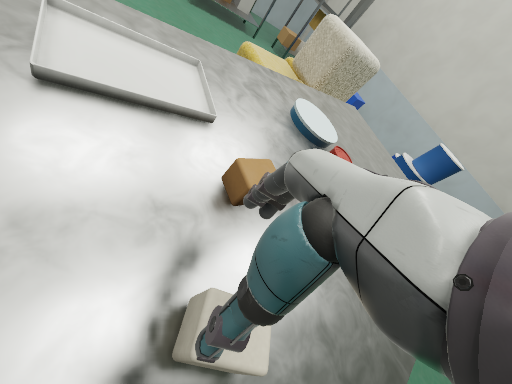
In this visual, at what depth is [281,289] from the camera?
0.10 meters

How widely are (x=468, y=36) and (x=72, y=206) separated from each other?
5.25 m

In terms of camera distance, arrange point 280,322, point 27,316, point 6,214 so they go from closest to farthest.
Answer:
1. point 27,316
2. point 6,214
3. point 280,322

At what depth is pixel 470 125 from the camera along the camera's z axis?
3.40 meters

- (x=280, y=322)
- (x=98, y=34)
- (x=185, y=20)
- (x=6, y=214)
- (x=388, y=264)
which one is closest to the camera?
(x=388, y=264)

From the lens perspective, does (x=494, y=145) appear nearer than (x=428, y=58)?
Yes

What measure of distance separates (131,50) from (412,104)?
484.7 centimetres

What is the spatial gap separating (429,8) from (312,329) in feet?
17.95

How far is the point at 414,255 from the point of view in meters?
0.06

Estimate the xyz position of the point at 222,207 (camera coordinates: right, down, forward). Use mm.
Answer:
(-54, 25, 345)

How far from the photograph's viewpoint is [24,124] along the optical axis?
0.805ft

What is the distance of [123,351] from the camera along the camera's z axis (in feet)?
0.65

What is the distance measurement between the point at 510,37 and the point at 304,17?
3646mm

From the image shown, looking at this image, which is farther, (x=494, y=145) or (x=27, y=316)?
(x=494, y=145)

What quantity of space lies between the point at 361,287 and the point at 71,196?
11.36 inches

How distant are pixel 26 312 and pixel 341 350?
1.267ft

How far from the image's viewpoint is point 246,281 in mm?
121

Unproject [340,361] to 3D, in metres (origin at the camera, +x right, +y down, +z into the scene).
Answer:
(0.127, 0.254, 0.324)

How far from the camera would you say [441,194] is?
72mm

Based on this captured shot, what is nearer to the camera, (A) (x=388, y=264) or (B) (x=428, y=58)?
(A) (x=388, y=264)

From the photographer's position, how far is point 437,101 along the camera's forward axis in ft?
12.02

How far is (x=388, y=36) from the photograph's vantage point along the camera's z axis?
4.10 metres

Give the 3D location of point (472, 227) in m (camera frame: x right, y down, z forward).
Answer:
(0.061, 0.010, 0.061)
